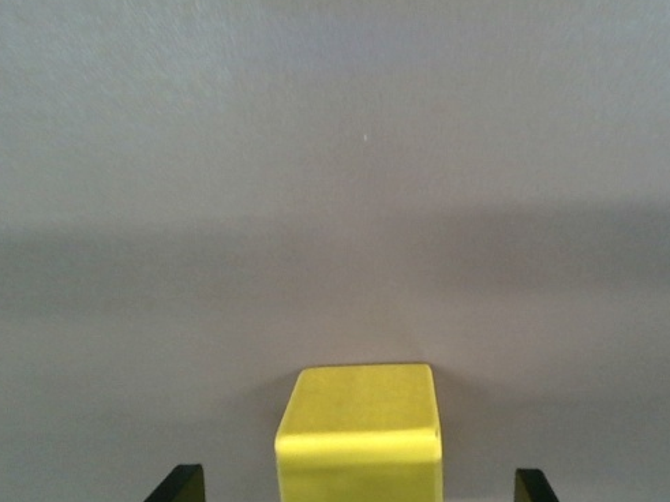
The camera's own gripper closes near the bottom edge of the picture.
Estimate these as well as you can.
the yellow block distance from lens (inches) = 6
